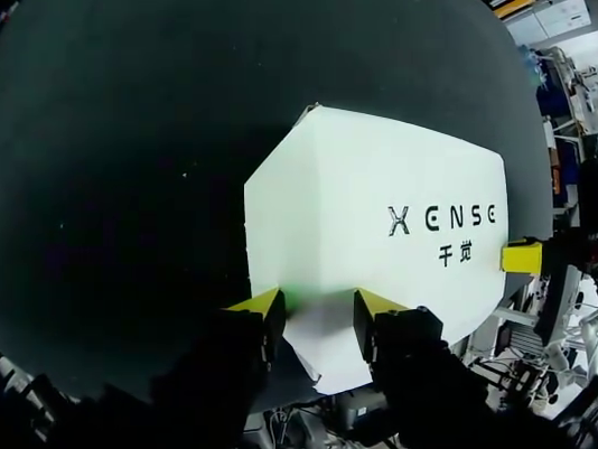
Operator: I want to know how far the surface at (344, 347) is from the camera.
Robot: Maybe 10.5 centimetres.
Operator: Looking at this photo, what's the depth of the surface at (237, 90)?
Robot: That's 12.6 centimetres.
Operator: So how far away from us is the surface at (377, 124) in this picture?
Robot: It's about 10.5 centimetres away.
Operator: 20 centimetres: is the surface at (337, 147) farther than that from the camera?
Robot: no
